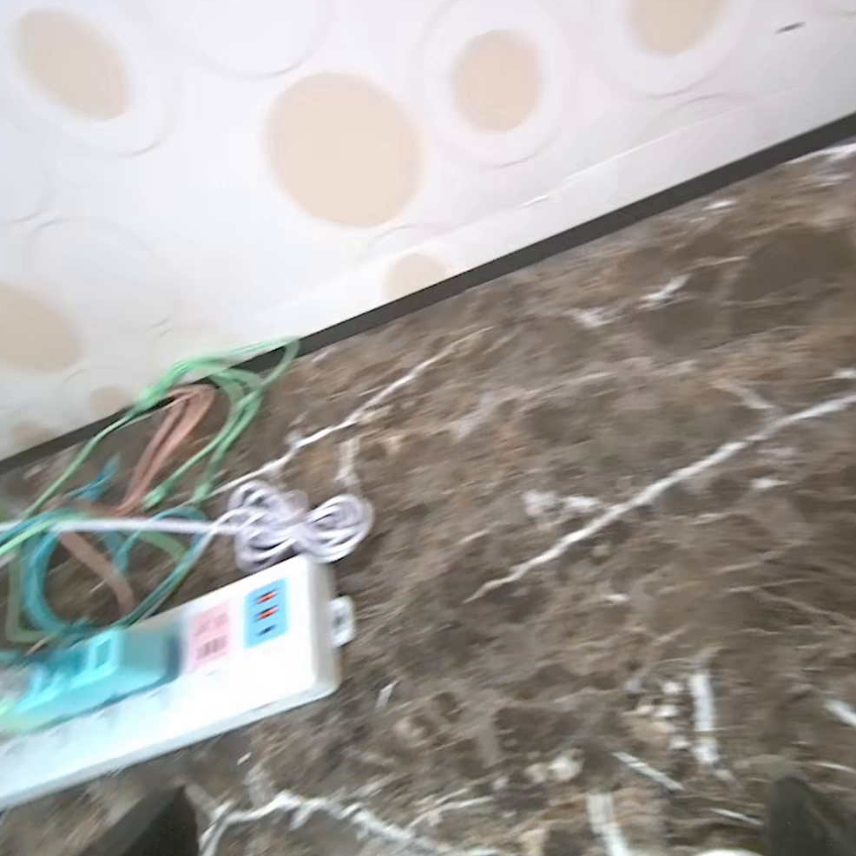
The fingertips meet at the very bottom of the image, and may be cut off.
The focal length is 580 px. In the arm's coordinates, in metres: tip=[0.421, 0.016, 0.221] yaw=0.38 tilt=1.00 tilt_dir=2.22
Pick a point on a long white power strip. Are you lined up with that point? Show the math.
Long white power strip: pixel (256, 633)
Where the gripper would land, going straight down: (650, 815)
Offset right in the image: about -0.216 m
Offset up in the image: about 0.088 m
Image right, in the arm's axes = (cos(yaw), sin(yaw)) = (cos(0.38), sin(0.38)) = (0.929, 0.371)
Image up, in the arm's axes = (-sin(yaw), cos(yaw)) = (-0.371, 0.929)
Move = offset right * image right + offset up * image up = -0.216 * (0.929, 0.371) + 0.088 * (-0.371, 0.929) = (-0.233, 0.002) m
Target = tip + move = (0.421, 0.016) + (-0.233, 0.002) = (0.188, 0.018) m
Distance to move = sqrt((-0.233)^2 + 0.002^2) = 0.233 m
Lined up (within 0.02 m)? 0.233 >= 0.02, so no
